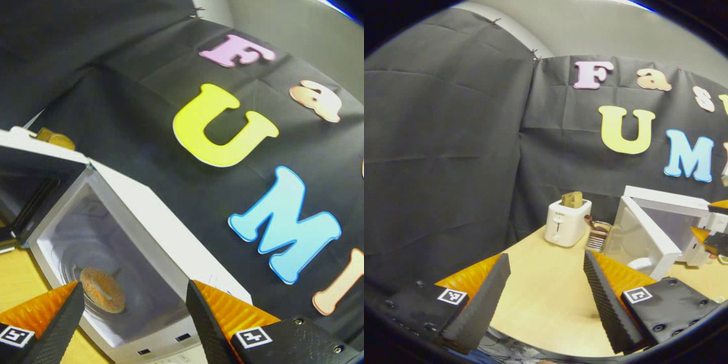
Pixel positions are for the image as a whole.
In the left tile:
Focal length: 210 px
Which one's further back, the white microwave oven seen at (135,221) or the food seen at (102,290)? The food.
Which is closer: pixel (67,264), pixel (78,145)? Pixel (67,264).
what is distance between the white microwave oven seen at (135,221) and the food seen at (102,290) 18.3 centimetres.
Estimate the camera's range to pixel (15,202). 23.6 centimetres.
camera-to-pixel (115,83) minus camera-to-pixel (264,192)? 16.6 centimetres.
